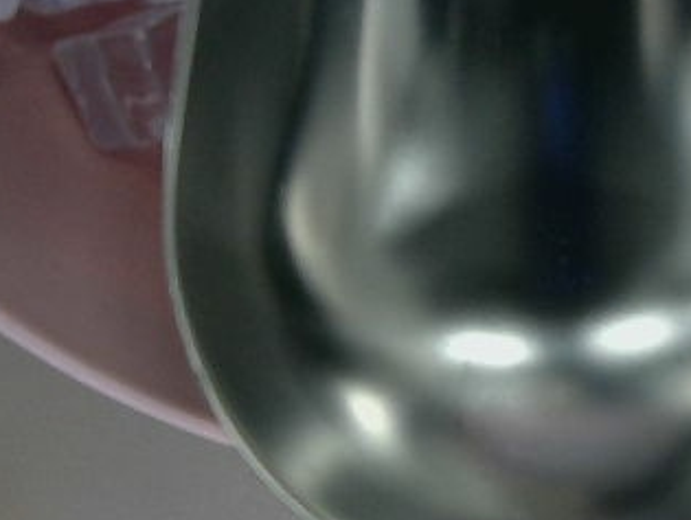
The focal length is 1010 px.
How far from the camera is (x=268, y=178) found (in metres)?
0.143

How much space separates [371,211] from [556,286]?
0.028 m

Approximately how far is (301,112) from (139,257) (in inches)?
1.79

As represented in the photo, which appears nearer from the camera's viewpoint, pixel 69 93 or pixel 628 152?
pixel 628 152

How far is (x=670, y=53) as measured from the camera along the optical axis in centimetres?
13.6

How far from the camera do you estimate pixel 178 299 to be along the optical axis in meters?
0.140

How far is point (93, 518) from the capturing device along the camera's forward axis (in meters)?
0.301

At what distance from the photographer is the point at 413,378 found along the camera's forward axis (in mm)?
138

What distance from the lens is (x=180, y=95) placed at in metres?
0.144

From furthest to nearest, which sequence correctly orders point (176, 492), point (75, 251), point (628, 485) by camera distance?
1. point (176, 492)
2. point (75, 251)
3. point (628, 485)

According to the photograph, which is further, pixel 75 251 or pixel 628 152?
pixel 75 251

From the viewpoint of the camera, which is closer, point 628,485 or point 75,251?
point 628,485

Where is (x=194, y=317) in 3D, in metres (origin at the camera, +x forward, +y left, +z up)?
(0.140, 0.020, -0.008)

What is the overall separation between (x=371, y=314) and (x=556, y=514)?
3.6 cm

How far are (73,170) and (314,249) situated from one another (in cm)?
5.5

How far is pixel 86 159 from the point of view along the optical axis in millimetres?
179

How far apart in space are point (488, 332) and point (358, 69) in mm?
42

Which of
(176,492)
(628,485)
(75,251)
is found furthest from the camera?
(176,492)

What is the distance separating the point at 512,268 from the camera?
137mm

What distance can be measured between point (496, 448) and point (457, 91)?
4.9 centimetres

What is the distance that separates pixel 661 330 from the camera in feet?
0.435

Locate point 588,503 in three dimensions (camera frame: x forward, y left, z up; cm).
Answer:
(12.7, -3.1, -3.1)

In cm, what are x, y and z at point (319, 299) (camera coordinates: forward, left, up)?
(14.1, 0.4, -0.5)
